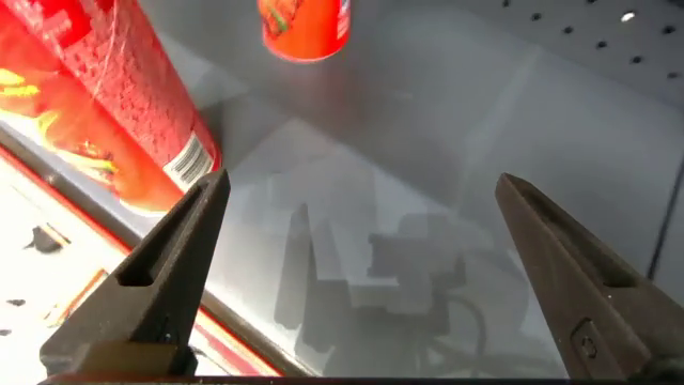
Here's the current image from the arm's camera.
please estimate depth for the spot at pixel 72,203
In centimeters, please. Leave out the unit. 21.3
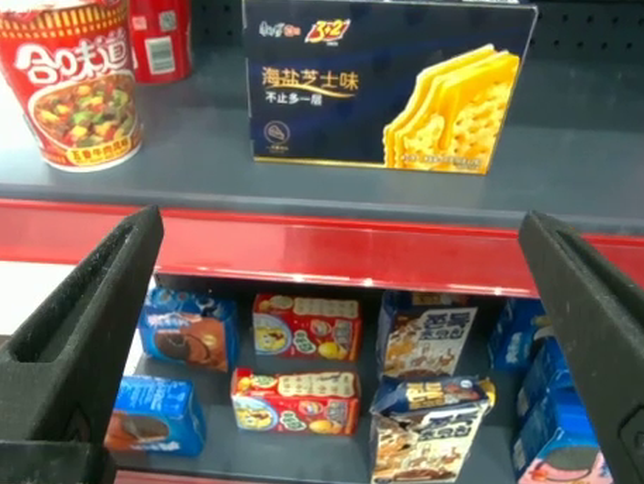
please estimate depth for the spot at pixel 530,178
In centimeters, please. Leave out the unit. 32.7
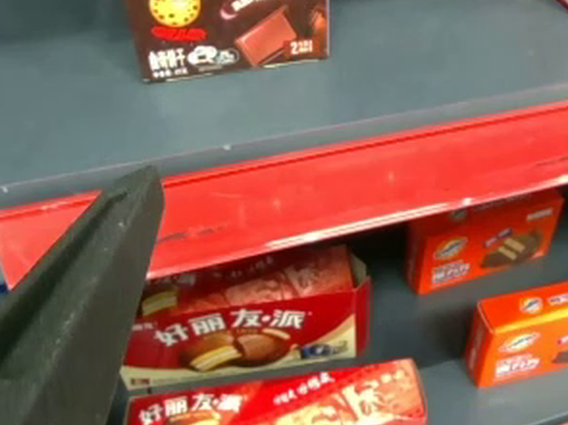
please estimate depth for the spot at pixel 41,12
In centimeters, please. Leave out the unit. 36.9
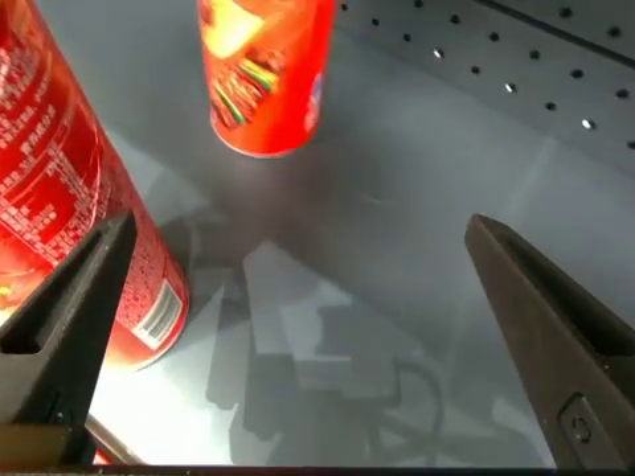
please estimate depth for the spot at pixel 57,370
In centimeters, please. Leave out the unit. 7.1
